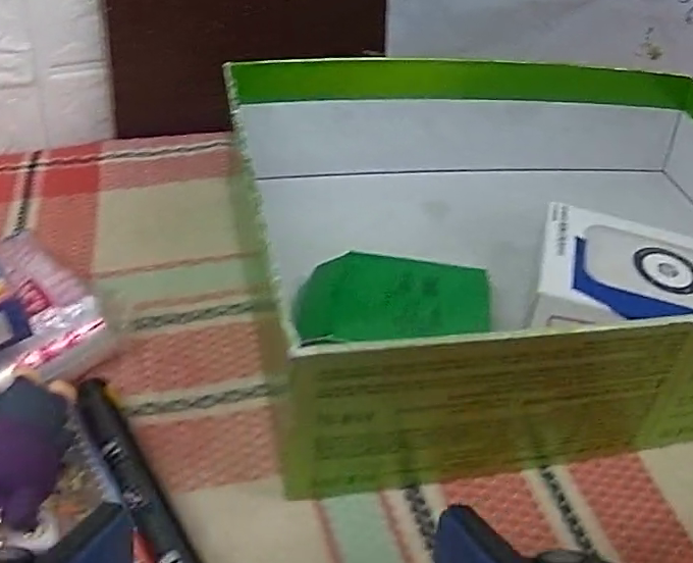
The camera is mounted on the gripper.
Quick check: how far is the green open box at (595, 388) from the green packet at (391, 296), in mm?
95 mm
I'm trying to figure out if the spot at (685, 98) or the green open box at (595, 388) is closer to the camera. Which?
the green open box at (595, 388)
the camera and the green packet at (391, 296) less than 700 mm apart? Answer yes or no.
yes
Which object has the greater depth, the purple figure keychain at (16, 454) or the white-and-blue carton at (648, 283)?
the white-and-blue carton
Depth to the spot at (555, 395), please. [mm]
238 mm
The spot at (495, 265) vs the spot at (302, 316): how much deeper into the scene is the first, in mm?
56 mm
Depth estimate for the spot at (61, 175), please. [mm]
412 mm
